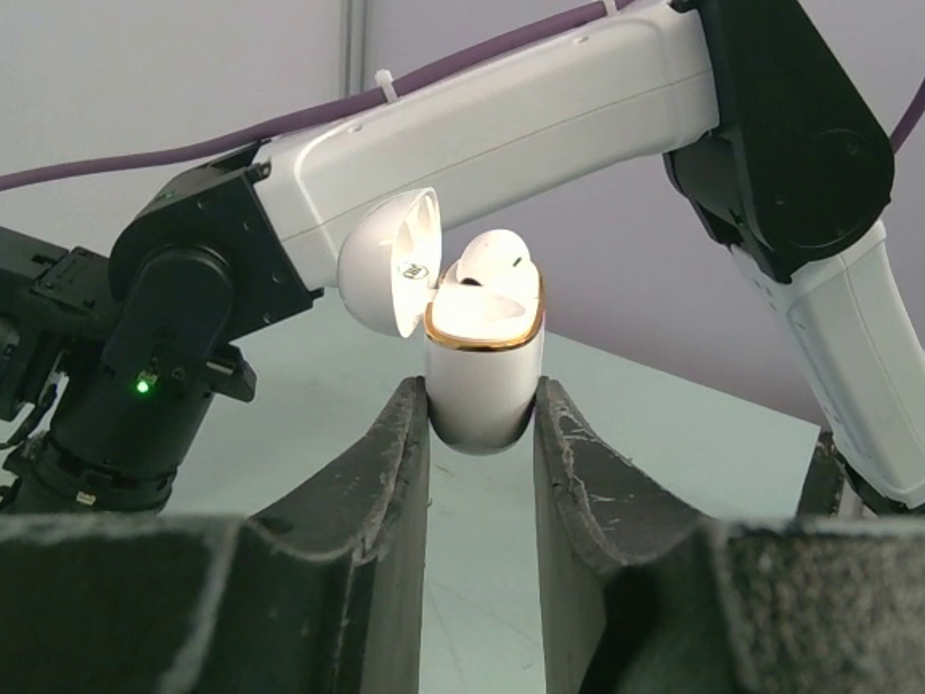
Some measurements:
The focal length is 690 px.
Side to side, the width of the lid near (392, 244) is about 1.9 cm.
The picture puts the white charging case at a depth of 12.4 cm.
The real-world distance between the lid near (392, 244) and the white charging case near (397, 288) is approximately 0.8 cm.
